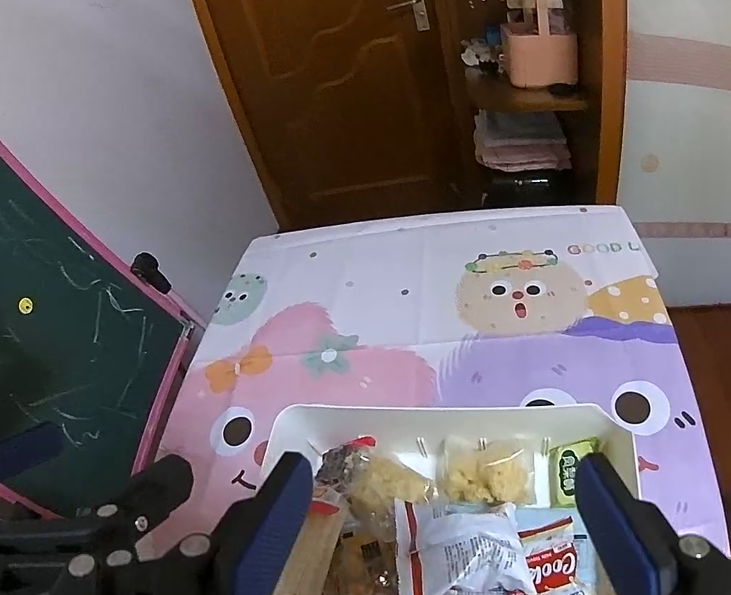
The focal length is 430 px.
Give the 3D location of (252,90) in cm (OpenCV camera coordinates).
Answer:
(-47.7, -82.2, 154.4)

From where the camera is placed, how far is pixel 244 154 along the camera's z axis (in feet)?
5.563

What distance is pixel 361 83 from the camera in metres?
1.477

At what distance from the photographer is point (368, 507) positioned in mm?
340

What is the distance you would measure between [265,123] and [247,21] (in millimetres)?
448

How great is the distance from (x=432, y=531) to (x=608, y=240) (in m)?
0.488

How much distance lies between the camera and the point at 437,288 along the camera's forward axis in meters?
0.572

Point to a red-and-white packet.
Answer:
(553, 567)

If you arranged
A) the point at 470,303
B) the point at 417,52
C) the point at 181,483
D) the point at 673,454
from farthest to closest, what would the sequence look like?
the point at 417,52, the point at 470,303, the point at 673,454, the point at 181,483

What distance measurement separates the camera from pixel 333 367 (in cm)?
52.6

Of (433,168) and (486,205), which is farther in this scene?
(433,168)

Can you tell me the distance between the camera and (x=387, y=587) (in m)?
0.273

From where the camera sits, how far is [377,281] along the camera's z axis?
24.35 inches

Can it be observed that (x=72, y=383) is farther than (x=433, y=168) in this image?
No

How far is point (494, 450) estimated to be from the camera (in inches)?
13.86

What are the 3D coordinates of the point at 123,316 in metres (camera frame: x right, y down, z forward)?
(-0.486, 0.025, 0.762)

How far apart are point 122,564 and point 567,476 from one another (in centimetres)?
35.9

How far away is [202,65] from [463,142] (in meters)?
1.049
